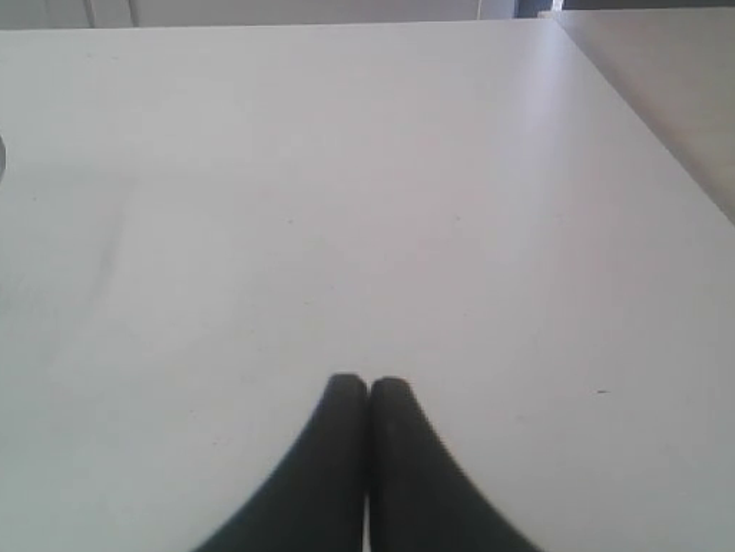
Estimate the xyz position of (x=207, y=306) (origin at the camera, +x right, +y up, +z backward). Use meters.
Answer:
(-0.083, -0.015, -0.366)

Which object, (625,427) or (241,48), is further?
(241,48)

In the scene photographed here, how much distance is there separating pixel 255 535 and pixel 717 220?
0.408 metres

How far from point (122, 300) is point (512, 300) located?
0.663 feet

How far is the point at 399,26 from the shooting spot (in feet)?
2.186

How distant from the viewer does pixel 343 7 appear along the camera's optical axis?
33.49 inches

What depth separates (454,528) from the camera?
71mm

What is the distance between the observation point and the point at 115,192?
1.477ft

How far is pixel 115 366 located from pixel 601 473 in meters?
0.219

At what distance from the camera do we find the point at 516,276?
37.8 centimetres

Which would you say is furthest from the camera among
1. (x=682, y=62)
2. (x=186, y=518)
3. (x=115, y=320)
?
(x=682, y=62)

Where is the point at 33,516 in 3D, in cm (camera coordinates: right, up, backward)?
(-12.7, -9.2, -27.7)

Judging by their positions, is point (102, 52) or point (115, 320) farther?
point (102, 52)

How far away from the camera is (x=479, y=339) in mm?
342

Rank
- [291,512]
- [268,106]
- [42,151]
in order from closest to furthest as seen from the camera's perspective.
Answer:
[291,512] < [42,151] < [268,106]

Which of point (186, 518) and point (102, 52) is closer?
point (186, 518)

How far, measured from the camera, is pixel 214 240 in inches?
16.11

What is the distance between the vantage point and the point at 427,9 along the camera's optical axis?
85.4 cm

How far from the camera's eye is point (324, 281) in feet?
1.239

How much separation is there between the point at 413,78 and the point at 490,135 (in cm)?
11.3

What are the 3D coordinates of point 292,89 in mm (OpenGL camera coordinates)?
(-60, 150, -564)

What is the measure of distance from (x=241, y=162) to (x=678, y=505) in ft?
1.084

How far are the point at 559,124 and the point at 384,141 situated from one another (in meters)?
0.129
